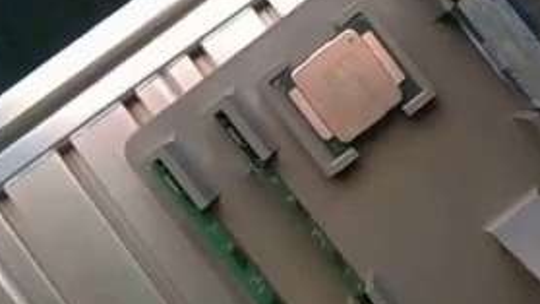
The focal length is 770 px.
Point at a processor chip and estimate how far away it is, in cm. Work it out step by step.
Location: (345, 86)
Opposite edges: (304, 118), (390, 53)
Size in the image = sqrt((390 - 304)^2 + (118 - 53)^2) = 108 px
True size: about 5.1 cm
Depth = focal length * true size / size in the image = 770 * 5.1 / 108 = 36.4 cm
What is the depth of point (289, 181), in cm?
37.0
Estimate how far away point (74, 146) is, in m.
0.379
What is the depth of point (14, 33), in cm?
121.3
